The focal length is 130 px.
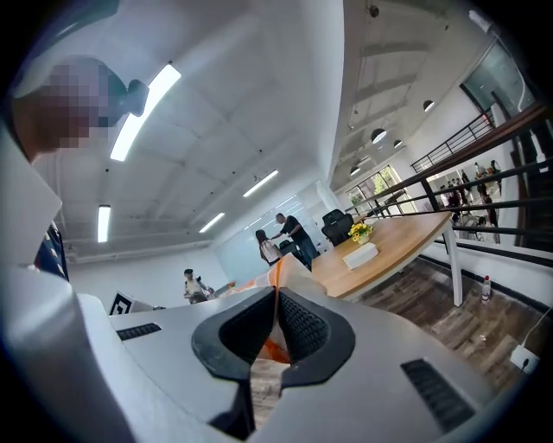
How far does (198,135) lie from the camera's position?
7.056 ft

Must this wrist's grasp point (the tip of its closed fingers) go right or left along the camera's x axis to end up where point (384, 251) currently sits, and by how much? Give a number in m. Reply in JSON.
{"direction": "right", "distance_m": 0.663}

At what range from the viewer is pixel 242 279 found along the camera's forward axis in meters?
5.039

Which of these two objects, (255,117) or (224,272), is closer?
(255,117)

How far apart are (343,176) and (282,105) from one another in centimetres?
475.3

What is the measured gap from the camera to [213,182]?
12.243 ft

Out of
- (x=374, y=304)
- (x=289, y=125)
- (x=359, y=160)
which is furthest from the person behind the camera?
(x=359, y=160)

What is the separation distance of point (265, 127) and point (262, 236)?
2.663 meters

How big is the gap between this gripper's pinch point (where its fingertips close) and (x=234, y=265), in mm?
5588

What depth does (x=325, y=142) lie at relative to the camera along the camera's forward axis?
2359mm

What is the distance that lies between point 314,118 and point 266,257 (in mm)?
2770

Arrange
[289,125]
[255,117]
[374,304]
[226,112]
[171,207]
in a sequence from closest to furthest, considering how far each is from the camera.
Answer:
[374,304]
[226,112]
[255,117]
[289,125]
[171,207]

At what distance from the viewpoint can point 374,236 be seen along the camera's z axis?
0.986m

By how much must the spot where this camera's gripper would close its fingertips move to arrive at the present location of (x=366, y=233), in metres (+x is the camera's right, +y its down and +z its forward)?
(0.771, 0.029, 0.891)

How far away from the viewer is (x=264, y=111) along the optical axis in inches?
92.93

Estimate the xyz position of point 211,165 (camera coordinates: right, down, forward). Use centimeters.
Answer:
(-176.6, -153.7, 309.0)

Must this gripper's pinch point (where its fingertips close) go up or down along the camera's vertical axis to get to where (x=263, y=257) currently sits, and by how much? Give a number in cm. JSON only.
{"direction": "down", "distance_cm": 61.2}

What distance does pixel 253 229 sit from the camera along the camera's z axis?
4.841m

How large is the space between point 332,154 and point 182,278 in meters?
5.735

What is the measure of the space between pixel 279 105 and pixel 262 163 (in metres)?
1.789

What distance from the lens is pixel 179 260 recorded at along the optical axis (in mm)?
4032

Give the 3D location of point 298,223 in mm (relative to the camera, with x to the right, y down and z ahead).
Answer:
(459, 2, 2870)

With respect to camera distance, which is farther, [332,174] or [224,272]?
[224,272]

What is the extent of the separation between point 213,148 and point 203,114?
88.3 centimetres

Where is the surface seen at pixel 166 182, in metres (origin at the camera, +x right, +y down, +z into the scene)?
(-2.830, -1.031, 2.651)

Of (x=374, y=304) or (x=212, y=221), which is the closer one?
(x=374, y=304)

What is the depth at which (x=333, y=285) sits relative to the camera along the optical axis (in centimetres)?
69.4
